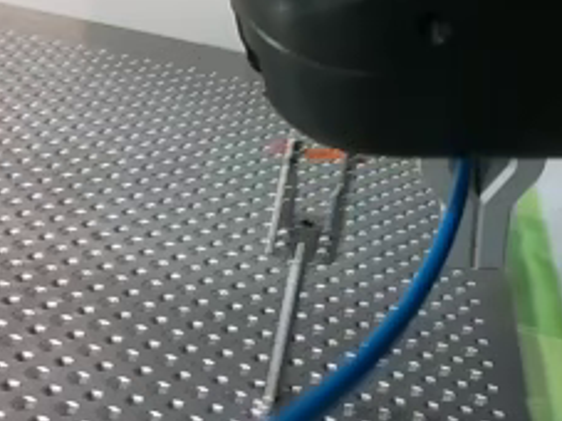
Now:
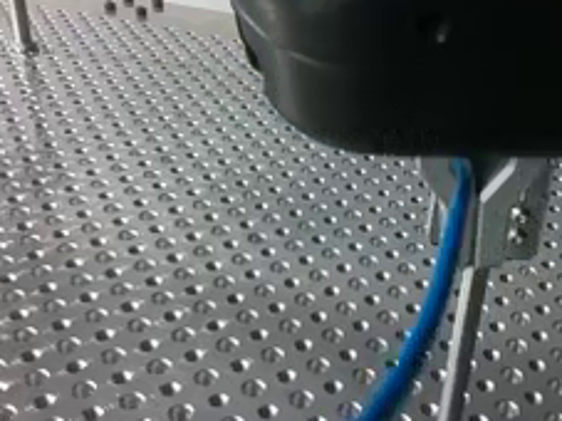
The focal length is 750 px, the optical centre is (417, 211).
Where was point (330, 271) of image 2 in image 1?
[168, 260]
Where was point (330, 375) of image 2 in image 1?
[183, 341]
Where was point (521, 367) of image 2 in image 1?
[318, 323]
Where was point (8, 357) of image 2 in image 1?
out of view
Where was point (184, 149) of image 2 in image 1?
[12, 156]
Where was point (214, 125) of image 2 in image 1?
[33, 130]
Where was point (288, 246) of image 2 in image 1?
[127, 241]
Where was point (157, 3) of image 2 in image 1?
out of view
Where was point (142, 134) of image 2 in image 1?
out of view
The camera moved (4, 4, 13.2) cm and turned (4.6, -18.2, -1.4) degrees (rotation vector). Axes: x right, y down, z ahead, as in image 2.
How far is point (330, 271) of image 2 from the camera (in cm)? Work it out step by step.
Match in image 1: (168, 260)
Lens distortion: small
With the camera's turn undone = (168, 260) rotated by (-4.6, 18.2, 1.4) degrees = (412, 314)
Parallax in x = 412 - 330 = 82 px
Pixels from centre = 412 - 417 = -5 px
Depth = (focal length · move right - pixels from centre · move ahead) / parallax = (750 · 4 - (-5) · 13.2) / 82 = (3000 - (-66)) / 82 = 3066 / 82 = 37.4 cm
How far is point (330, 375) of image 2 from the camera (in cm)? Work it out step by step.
Match in image 1: (183, 341)
Lens distortion: small
With the camera's turn undone = (183, 341) rotated by (-4.6, 18.2, 1.4) degrees = (423, 394)
Parallax in x = 423 - 330 = 93 px
Pixels from centre = 423 - 417 = 6 px
Depth = (focal length · move right - pixels from centre · move ahead) / parallax = (750 · 4 - 6 · 13.2) / 93 = (3000 - 79.2) / 93 = 2920.8 / 93 = 31.4 cm
